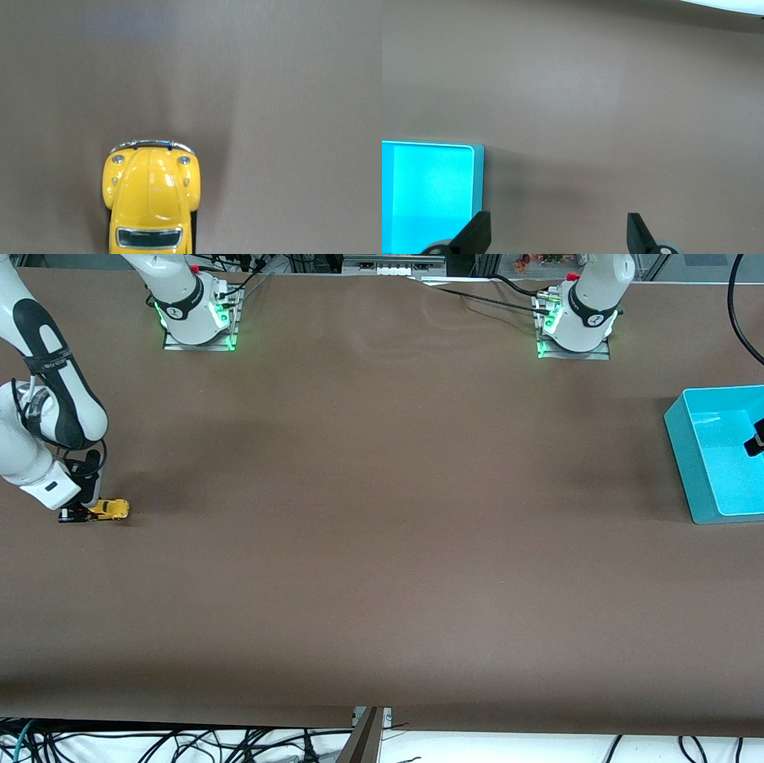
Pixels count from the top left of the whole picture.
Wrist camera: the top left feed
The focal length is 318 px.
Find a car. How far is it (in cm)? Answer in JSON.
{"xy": [148, 242], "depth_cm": 13.8}
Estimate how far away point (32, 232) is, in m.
0.169
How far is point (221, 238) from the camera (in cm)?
17.4
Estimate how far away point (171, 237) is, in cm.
13.9
